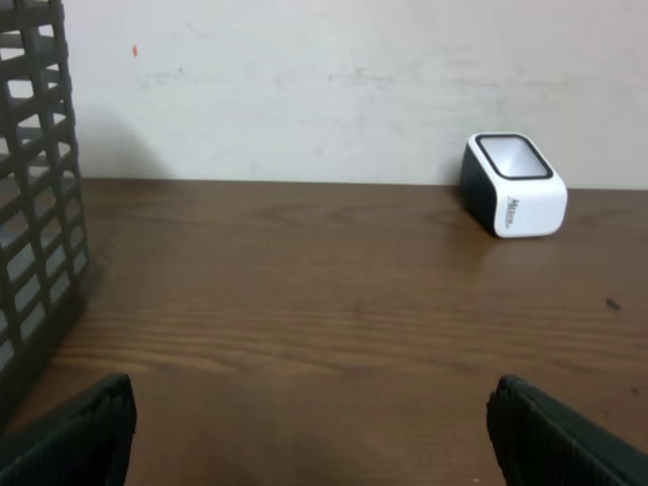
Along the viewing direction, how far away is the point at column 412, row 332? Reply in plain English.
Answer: The point at column 412, row 332 sits about 365 millimeters away.
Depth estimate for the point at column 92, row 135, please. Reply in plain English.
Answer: 572 millimeters, roughly.
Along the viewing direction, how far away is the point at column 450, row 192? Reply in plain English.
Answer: I'd estimate 613 millimeters.
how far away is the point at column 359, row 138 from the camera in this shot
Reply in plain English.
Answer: Roughly 595 millimeters.
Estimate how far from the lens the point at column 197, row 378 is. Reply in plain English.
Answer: About 309 millimeters from the camera.
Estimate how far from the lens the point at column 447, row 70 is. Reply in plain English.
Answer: Estimated at 556 millimeters.
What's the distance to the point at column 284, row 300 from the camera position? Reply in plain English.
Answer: Depth: 391 millimeters.
